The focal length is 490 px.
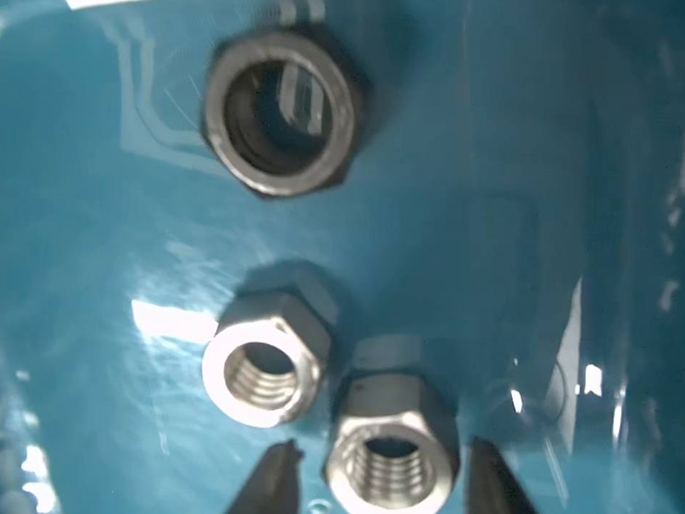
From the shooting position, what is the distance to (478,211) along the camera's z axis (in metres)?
0.084

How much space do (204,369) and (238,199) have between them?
30 mm

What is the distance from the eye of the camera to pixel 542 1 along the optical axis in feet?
0.227

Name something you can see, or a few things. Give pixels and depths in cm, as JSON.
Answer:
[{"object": "shiny hexagonal nut", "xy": [385, 412], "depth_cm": 9.4}]

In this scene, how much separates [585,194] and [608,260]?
0.042 feet

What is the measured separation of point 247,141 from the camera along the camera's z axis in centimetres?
7.5

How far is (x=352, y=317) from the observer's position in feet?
0.315

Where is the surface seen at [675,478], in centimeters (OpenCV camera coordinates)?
(6.2, 3.8, 9.0)

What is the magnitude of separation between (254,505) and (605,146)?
77mm

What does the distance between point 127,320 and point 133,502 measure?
44mm

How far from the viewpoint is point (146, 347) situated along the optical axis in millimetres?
106

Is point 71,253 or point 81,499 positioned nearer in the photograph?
point 71,253

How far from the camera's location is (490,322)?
0.092 meters

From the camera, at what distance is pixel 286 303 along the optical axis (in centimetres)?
9.3

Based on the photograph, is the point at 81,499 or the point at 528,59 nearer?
the point at 528,59

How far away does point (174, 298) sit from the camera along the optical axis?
0.101 m

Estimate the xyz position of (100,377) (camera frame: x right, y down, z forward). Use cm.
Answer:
(-5.0, 2.3, 11.1)
